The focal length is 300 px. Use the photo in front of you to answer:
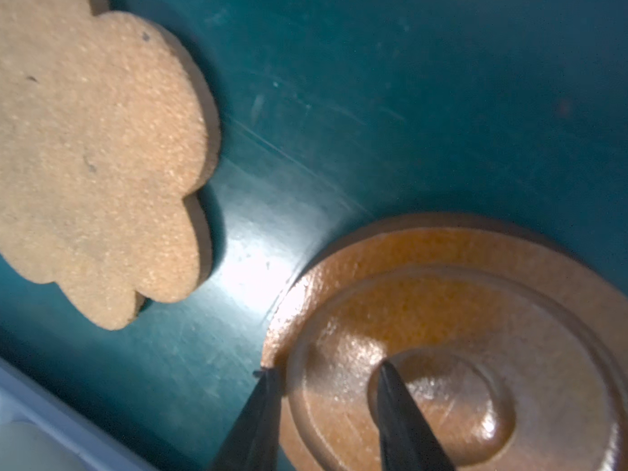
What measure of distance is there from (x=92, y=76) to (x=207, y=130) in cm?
4.2

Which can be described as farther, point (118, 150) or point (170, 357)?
point (170, 357)

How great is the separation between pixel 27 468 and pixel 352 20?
0.741ft

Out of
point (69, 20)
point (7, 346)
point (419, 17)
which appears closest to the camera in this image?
point (419, 17)

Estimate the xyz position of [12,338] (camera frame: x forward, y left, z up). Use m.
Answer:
(0.163, 0.152, -0.048)

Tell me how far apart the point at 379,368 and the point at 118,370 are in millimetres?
122

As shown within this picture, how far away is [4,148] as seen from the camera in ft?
0.373

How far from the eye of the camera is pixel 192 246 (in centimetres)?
10.2

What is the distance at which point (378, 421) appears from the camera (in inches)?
3.81

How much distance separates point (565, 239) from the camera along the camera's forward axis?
0.241ft

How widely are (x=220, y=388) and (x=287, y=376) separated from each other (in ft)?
0.160

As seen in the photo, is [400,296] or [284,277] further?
[284,277]

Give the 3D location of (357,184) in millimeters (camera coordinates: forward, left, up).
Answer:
(84, -12, 14)

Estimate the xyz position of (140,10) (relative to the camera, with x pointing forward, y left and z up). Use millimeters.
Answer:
(85, 51, 62)

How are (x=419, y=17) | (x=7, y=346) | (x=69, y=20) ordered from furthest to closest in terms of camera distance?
(x=7, y=346)
(x=69, y=20)
(x=419, y=17)

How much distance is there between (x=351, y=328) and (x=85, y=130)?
0.103 m

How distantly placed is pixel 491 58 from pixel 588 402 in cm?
8.1

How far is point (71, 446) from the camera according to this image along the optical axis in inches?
6.01

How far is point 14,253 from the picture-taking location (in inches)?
5.25

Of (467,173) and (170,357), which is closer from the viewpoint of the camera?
(467,173)

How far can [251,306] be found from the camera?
110 mm

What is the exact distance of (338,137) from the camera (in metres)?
0.081

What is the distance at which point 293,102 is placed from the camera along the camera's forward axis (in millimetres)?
81
